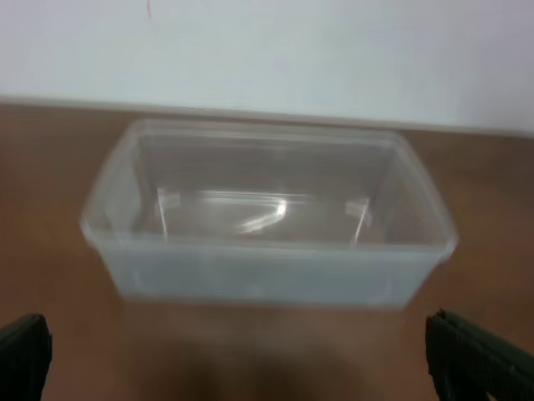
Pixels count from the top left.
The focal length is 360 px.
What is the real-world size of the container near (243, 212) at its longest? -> 31.8 centimeters.
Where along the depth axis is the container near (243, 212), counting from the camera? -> 46.1 centimeters.
